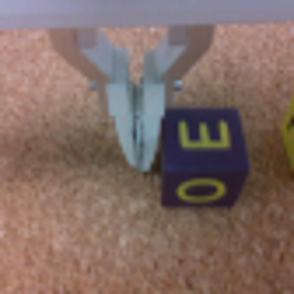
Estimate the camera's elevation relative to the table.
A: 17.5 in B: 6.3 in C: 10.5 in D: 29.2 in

B: 6.3 in

